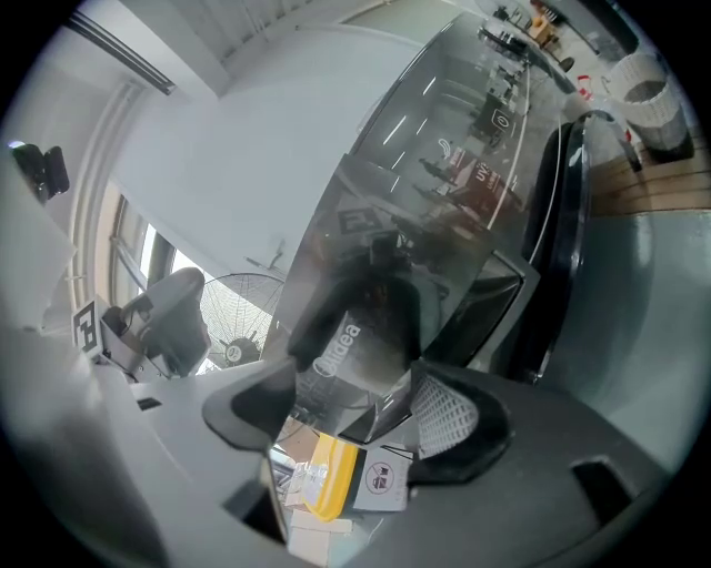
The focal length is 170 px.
**Less than 48cm from the camera: is that where the spot at pixel (292, 156) is? Return a boolean.**
False

**What's the depth to the spot at pixel (234, 233) in centimeters?**
82cm.

**How far apart, point to point, are the spot at pixel (234, 233) and the spot at pixel (217, 200) in centimeters?**
27cm.

**Tell me the distance from the camera to the spot at pixel (299, 170). (in centimeters)**
77cm.

**quick q: the spot at pixel (217, 200) under 40cm from the cam? Return a boolean.**
False

**Camera-to-spot at pixel (253, 185) range in centimeters?**
78cm.

**Give me the range from the camera to the spot at pixel (239, 178). (in centimeters)**
78cm.

